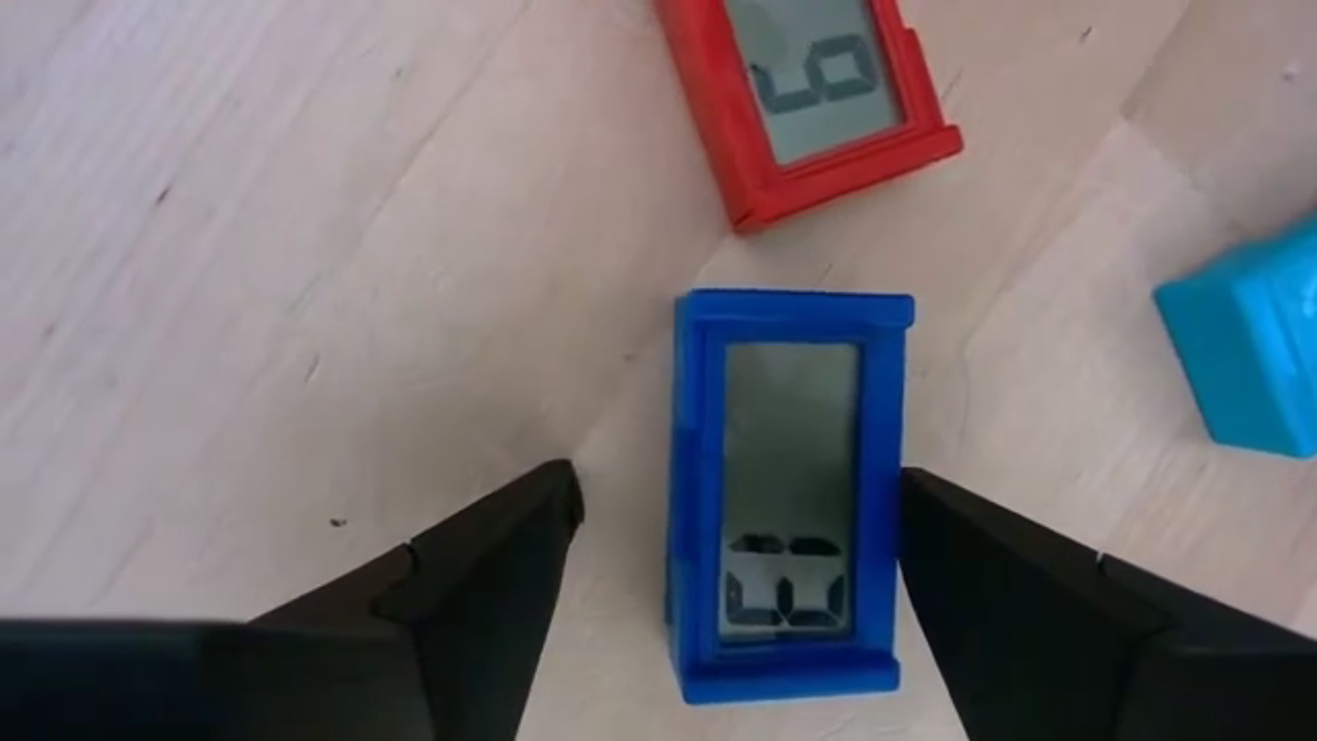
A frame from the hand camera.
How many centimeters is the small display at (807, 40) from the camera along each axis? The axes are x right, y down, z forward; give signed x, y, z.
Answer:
(1.9, -4.6, 9.0)
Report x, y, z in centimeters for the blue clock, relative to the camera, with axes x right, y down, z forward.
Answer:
(1.7, 0.1, 9.1)
